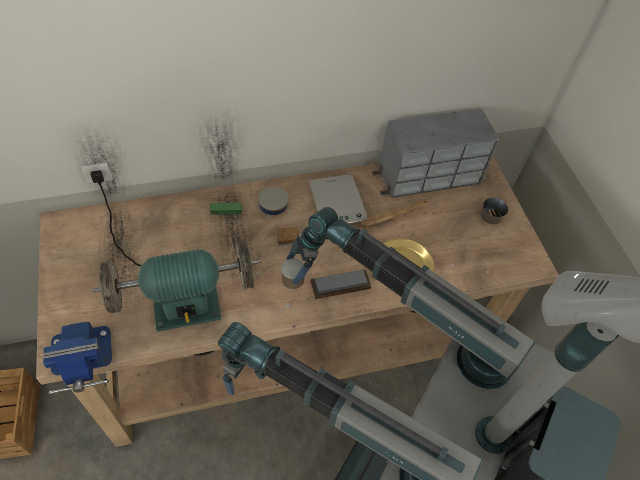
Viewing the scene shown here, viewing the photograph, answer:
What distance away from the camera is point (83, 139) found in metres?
1.830

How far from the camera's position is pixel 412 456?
4.093 ft

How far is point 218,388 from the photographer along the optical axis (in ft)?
7.778

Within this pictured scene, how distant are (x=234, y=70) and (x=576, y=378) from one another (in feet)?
5.949

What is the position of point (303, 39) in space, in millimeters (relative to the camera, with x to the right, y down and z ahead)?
(-48, -589, 1727)

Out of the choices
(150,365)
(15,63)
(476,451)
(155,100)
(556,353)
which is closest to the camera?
(556,353)

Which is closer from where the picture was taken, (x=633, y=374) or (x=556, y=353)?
(x=556, y=353)

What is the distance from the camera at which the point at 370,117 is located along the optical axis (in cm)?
206.1

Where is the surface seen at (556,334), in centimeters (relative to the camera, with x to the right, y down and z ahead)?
(100.6, 40.2, 250.1)

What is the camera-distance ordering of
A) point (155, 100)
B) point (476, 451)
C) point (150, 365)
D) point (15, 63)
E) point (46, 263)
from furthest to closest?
1. point (150, 365)
2. point (46, 263)
3. point (155, 100)
4. point (15, 63)
5. point (476, 451)

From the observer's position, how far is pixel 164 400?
91.72 inches

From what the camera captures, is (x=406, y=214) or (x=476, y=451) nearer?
(x=476, y=451)

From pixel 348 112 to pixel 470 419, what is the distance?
1.079 metres

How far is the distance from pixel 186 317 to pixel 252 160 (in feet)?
2.077

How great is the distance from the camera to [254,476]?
2419 millimetres

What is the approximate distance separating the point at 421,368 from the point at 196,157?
4.753ft

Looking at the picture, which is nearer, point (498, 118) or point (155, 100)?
point (155, 100)

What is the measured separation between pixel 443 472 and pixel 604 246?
4.083 feet

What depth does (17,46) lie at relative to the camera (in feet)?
5.015

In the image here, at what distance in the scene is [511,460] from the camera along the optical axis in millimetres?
1356

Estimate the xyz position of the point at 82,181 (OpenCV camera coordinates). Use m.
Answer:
(-0.797, -0.196, 1.974)

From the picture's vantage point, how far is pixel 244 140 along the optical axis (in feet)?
6.570

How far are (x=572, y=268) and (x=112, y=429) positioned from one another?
190.4cm
